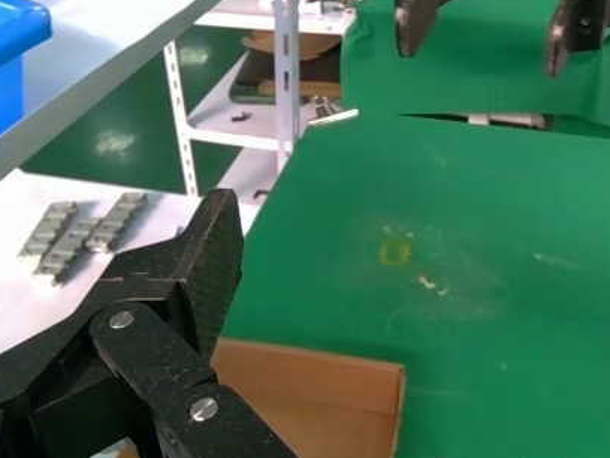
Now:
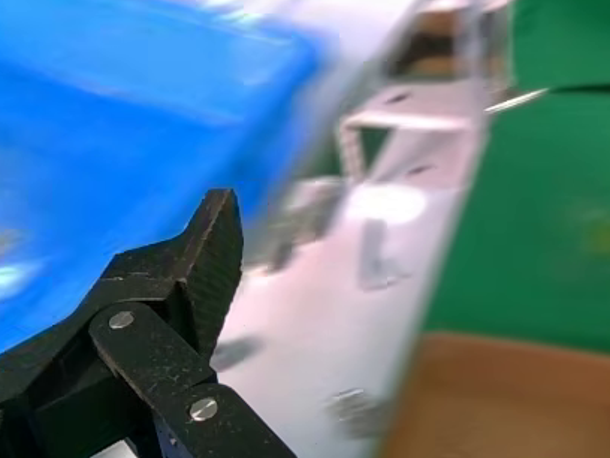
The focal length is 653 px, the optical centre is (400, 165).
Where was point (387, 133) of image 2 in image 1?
[230, 153]
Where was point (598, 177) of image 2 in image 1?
[401, 193]
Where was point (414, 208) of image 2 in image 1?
hidden
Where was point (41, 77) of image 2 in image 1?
out of view
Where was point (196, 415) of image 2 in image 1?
on the gripper
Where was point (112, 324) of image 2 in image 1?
on the gripper
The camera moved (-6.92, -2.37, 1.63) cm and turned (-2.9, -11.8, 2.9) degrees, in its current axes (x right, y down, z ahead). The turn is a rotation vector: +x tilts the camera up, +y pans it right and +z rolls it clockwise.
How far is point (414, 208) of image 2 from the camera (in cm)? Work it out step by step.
Match in image 1: hidden, so can't triangulate
Estimated depth ≈ 89.4 cm
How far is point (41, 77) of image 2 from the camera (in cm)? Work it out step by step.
Match in image 1: out of view, so can't triangulate
Estimated depth ≈ 40.4 cm
